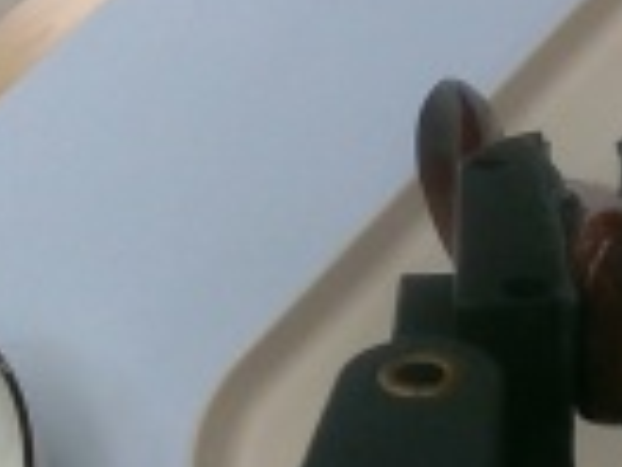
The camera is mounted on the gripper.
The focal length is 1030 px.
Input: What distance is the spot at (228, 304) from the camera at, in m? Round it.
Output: 0.31 m.
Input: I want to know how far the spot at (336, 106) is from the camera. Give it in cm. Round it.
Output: 34 cm.
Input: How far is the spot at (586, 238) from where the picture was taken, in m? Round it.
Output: 0.10 m.
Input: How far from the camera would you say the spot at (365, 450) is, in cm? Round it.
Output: 7 cm.
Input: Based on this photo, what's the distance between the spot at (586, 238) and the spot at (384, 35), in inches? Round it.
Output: 10 in.
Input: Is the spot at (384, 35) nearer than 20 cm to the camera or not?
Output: No.
